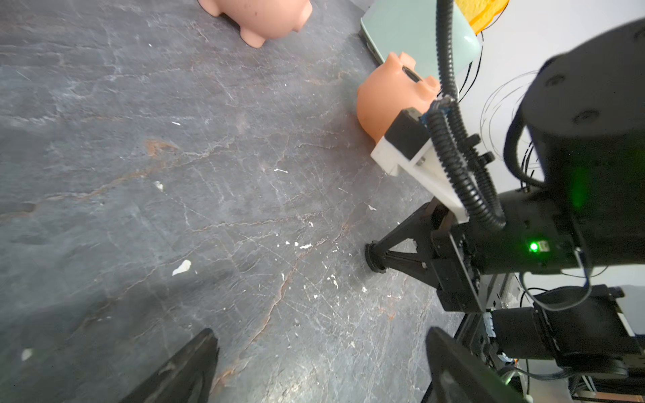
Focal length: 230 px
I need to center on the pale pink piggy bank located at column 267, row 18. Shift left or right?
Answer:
Left
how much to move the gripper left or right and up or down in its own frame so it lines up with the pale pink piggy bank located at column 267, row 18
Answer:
Left 5.5 centimetres; up 14.3 centimetres
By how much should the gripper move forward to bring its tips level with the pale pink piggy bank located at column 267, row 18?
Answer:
22.8 centimetres
